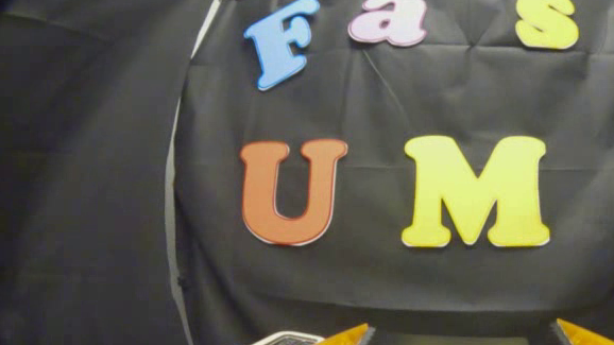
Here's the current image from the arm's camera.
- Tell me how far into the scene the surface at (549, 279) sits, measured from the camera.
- Roughly 0.572 meters.
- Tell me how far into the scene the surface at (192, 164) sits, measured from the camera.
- Roughly 1.037 meters.
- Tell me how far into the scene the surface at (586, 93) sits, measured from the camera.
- Roughly 0.664 meters.
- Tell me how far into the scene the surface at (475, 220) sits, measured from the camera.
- Roughly 0.702 meters.
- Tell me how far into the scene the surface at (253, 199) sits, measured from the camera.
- Roughly 0.954 meters.
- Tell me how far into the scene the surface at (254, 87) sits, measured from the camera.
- Roughly 1.080 meters.
